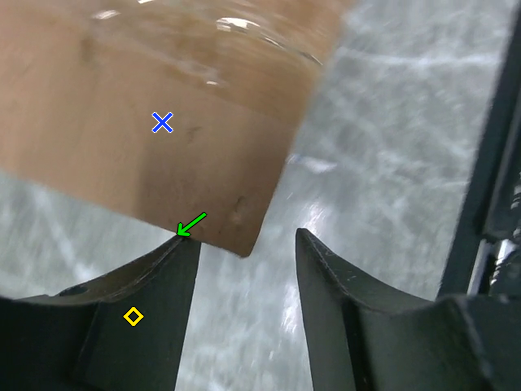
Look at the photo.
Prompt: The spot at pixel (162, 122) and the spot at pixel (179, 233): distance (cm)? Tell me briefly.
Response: Looks like 4.1cm.

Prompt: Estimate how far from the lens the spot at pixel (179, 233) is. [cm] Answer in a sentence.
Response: The depth is 12.1cm.

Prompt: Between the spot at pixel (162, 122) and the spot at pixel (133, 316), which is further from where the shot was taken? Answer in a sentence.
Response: The spot at pixel (162, 122) lies farther out.

